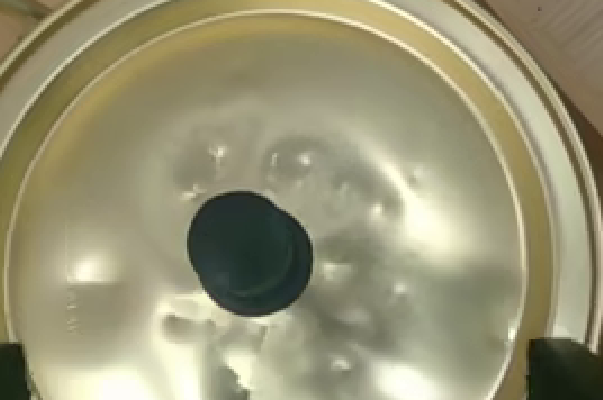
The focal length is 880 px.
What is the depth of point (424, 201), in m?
0.219
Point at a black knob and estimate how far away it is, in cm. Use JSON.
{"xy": [248, 248], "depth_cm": 19.0}
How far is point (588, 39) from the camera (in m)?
0.296
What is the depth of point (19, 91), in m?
0.226
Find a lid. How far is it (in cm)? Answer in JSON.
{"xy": [289, 306], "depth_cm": 21.0}
